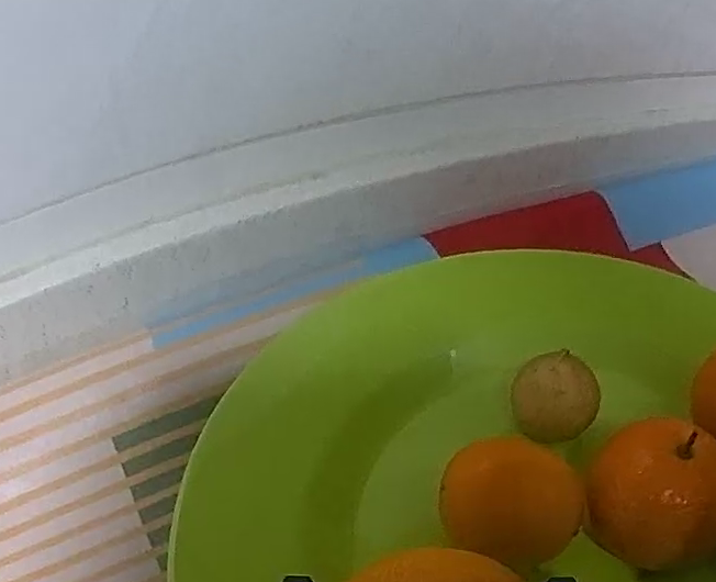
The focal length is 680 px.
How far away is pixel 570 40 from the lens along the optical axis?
0.838 ft

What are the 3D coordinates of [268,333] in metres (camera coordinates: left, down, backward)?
(0.029, 0.013, -0.217)

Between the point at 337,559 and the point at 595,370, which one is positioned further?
the point at 595,370

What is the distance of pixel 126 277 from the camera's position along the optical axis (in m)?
0.208

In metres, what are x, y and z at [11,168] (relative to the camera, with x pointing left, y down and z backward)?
(0.105, -0.041, -0.184)

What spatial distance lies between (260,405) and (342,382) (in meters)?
0.025

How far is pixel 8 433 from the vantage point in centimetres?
18.8

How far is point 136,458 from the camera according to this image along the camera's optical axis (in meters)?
0.189

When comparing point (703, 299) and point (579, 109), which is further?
point (579, 109)

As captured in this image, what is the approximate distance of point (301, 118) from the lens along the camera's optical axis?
0.737 ft

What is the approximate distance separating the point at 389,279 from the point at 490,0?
0.110 m

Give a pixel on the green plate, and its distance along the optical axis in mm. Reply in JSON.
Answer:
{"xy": [261, 448], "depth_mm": 174}

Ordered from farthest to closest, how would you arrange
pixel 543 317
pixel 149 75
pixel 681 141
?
pixel 681 141 → pixel 543 317 → pixel 149 75

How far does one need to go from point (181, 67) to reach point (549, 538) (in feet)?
0.552

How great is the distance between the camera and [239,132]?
0.711 feet

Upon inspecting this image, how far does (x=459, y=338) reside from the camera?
21.1 cm

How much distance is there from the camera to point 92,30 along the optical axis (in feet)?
0.571

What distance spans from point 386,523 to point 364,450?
0.89 inches
